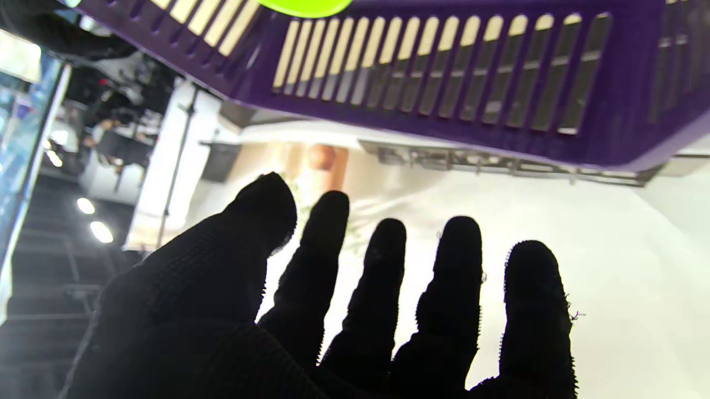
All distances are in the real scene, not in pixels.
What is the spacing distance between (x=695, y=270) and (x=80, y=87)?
14.375 ft

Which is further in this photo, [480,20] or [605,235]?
[605,235]

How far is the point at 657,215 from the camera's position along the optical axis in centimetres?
34.3

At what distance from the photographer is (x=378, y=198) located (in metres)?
0.618

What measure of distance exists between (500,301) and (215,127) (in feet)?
3.448

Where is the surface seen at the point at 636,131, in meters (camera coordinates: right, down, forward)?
(0.199, -0.050, 0.204)

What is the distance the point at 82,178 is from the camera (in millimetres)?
3512

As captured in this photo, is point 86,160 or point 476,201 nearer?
point 476,201

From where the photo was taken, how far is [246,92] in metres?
0.414

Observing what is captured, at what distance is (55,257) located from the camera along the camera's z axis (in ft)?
11.854

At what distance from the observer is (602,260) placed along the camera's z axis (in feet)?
1.205

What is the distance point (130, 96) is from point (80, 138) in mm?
789

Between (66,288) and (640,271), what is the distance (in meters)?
4.739

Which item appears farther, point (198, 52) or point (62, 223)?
point (62, 223)

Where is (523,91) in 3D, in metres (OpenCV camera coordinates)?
(0.158, -0.101, 0.266)

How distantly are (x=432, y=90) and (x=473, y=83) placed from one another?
1.49 inches

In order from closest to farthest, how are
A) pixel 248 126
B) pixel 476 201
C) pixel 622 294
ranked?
pixel 622 294 < pixel 476 201 < pixel 248 126

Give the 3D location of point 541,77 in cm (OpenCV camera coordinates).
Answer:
(17.0, -11.1, 26.1)

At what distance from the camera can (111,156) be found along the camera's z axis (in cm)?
306.7

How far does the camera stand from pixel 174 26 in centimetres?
32.5

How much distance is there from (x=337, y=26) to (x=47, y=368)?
12.847ft

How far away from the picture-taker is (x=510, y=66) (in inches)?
10.79

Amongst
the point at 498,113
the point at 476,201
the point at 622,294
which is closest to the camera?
the point at 498,113
